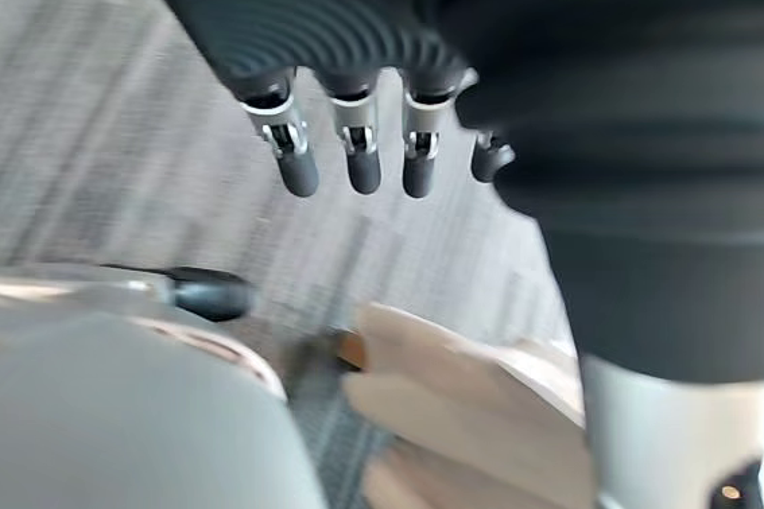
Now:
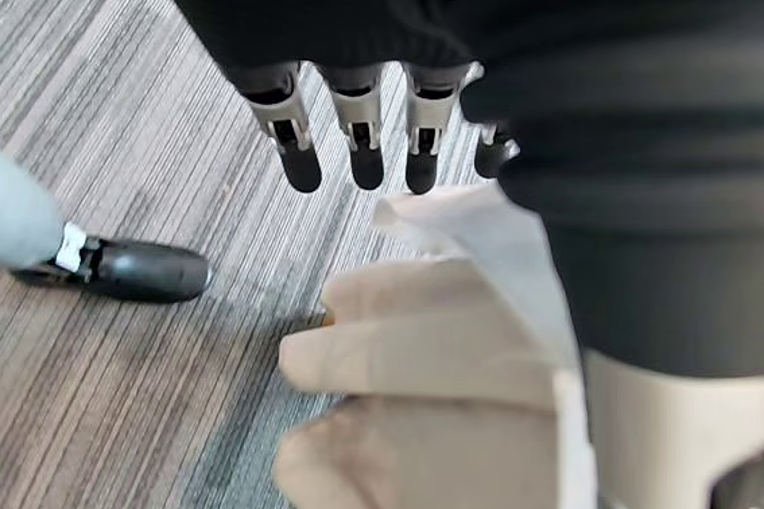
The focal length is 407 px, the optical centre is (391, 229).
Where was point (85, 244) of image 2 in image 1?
[158, 281]
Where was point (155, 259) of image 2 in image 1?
[211, 286]
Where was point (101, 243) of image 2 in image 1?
[167, 275]
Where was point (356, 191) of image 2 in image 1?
[370, 222]
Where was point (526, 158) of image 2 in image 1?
on the gripper
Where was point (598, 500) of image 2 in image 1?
on the gripper
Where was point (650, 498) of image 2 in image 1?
on the gripper
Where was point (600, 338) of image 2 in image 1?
on the gripper
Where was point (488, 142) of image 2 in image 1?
on the gripper
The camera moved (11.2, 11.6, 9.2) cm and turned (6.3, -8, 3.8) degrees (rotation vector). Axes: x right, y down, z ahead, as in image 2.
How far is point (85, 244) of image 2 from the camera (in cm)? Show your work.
In image 1: (158, 281)
Lens distortion: small
With the camera's turn undone = (158, 281) rotated by (-6.3, 8, -3.8) degrees = (229, 335)
Shift in x = 229 − 85 = 144 px
Pixels from centre = 229 − 391 = -162 px
Depth = (focal length × move right − pixels from centre × move ahead) ÷ shift = (407 × 11.2 − (-162) × 9.2) ÷ 144 = (4558.4 − (-1490.4)) ÷ 144 = 6048.8 ÷ 144 = 42.0 cm
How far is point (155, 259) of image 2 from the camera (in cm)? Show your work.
In image 1: (211, 286)
Lens distortion: small
With the camera's turn undone = (211, 286) rotated by (-6.3, 8, -3.8) degrees = (278, 338)
Shift in x = 278 − 155 = 123 px
Pixels from centre = 278 − 391 = -113 px
Depth = (focal length × move right − pixels from centre × move ahead) ÷ shift = (407 × 11.2 − (-113) × 9.2) ÷ 123 = (4558.4 − (-1039.6)) ÷ 123 = 5598 ÷ 123 = 45.5 cm
